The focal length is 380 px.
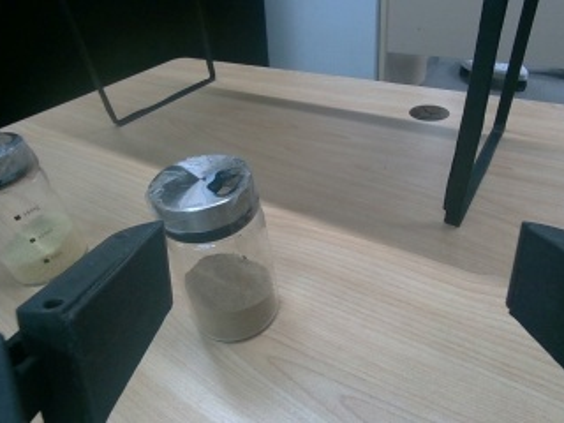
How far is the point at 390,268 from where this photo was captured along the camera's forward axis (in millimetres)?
327

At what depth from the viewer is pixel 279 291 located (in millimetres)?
323

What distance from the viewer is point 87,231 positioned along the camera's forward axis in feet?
1.42

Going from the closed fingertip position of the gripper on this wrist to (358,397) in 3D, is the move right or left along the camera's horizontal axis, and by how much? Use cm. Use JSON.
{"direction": "right", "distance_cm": 3.4}

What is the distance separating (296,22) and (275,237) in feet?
5.65

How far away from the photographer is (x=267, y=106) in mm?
665

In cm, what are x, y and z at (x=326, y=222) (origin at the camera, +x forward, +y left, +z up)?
(39.0, -4.6, -1.2)

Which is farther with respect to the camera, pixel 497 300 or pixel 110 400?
pixel 497 300

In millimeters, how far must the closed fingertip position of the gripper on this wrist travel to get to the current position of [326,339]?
190

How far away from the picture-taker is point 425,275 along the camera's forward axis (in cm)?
31.6

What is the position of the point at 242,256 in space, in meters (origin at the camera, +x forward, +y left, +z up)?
(0.227, 0.023, -0.026)

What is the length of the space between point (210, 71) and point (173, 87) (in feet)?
0.28

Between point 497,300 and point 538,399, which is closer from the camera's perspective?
point 538,399

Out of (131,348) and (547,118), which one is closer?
(131,348)

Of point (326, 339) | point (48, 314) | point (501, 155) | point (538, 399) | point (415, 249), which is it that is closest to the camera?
point (48, 314)

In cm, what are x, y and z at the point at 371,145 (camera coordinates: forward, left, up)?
(51.2, -12.0, 8.9)

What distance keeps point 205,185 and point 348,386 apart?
15.9cm

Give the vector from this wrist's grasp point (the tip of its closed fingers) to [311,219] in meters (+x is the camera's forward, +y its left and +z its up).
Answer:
(0.288, -0.015, -0.002)

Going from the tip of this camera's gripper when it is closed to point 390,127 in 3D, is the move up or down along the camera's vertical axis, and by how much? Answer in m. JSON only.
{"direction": "up", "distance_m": 0.128}

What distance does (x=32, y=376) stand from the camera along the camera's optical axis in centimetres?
5.9

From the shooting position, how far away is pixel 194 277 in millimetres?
230

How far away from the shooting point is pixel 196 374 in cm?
27.1

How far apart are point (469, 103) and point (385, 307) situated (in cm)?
17.2

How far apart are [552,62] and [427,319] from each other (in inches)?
60.53

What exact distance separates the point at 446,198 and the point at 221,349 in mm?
238

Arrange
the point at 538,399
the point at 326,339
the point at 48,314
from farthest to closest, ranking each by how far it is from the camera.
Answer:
the point at 326,339 > the point at 538,399 > the point at 48,314

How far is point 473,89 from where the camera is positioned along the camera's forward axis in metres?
0.28
